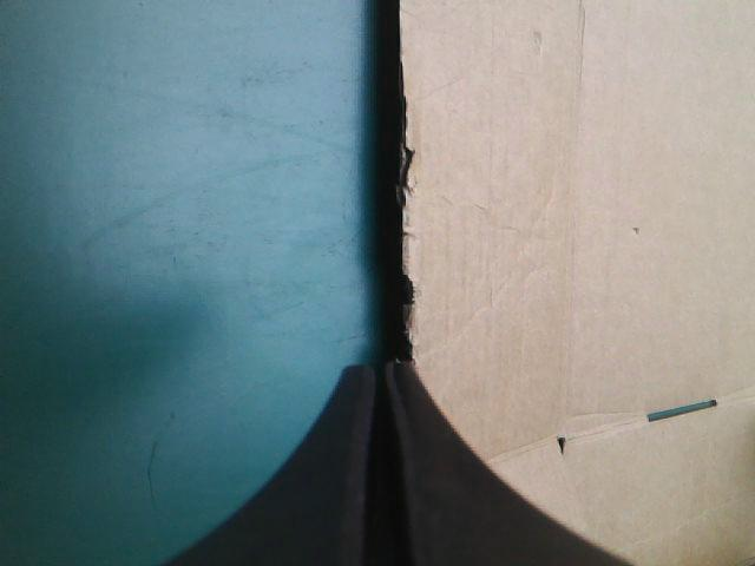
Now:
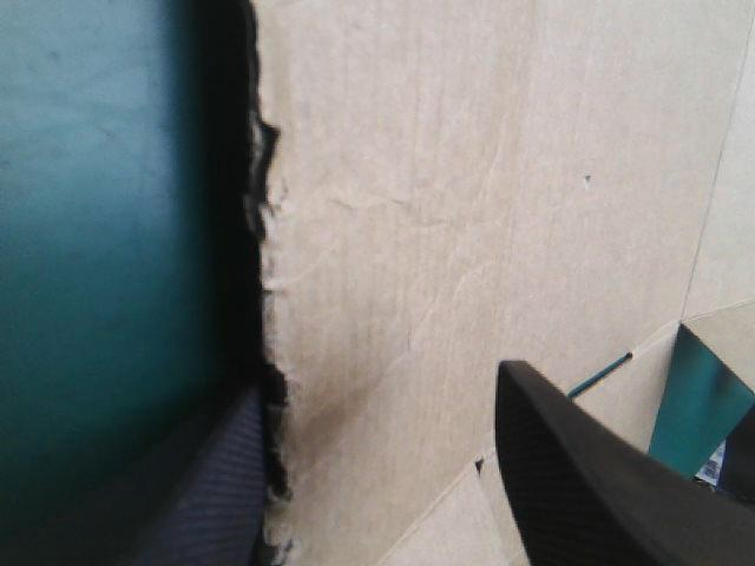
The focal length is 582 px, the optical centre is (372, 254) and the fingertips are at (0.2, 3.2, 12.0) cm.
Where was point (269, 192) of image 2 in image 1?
[408, 181]
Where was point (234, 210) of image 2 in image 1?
[391, 194]
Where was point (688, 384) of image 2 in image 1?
out of view
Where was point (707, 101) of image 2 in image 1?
[751, 188]
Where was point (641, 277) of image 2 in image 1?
[710, 328]
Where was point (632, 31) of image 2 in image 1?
[659, 130]
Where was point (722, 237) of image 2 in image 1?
out of view
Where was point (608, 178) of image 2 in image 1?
[656, 234]
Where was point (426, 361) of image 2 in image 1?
[504, 320]
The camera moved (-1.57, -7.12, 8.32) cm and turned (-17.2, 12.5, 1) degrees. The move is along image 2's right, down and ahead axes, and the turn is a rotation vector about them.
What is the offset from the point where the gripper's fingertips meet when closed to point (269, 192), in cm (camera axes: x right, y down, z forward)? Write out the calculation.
Match in image 1: (408, 181)
Lens distortion: small
Corrected for the turn = (408, 181) rotated by (17.2, -12.5, -1) degrees = (274, -12)
Parallax in y = -12 - 192 = -204 px
Pixels from centre = -12 - 254 = -266 px
Depth = (focal length * move down - pixels from centre * move ahead) / parallax = (582 * (-7.12) - (-266) * 8.32) / (-204) = (-4143.84 - (-2213.12)) / (-204) = -1930.72 / (-204) = 9.5 cm
Right of the camera = (x - centre x) * depth / focal length = (269 - 372) * 9.5 / 582 = -1.7 cm
Down from the camera = (y - centre y) * depth / focal length = (192 - 254) * 9.5 / 582 = -1.0 cm
From the fingertips = (right, down, depth) - fingertips = (-1.7, -1.0, 9.5) - (0.2, 3.2, 12.0) = (-1.9, -4.2, -2.5) cm
Would the fingertips close on that exact spot? no
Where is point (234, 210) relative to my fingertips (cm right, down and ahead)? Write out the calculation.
Match in image 1: (391, 194)
Lens distortion: small
Corrected for the turn = (391, 194) rotated by (17.2, -12.5, -1) degrees = (255, 3)
Parallax in y = 3 - 210 = -207 px
Pixels from centre = 3 - 254 = -251 px
Depth = (focal length * move down - pixels from centre * move ahead) / parallax = (582 * (-7.12) - (-251) * 8.32) / (-207) = (-4143.84 - (-2088.32)) / (-207) = -2055.52 / (-207) = 9.9 cm
Right of the camera = (x - centre x) * depth / focal length = (234 - 372) * 9.9 / 582 = -2.3 cm
Down from the camera = (y - centre y) * depth / focal length = (210 - 254) * 9.9 / 582 = -0.7 cm
From the fingertips = (right, down, depth) - fingertips = (-2.3, -0.7, 9.9) - (0.2, 3.2, 12.0) = (-2.5, -3.9, -2.1) cm
Would the fingertips close on that exact spot? no
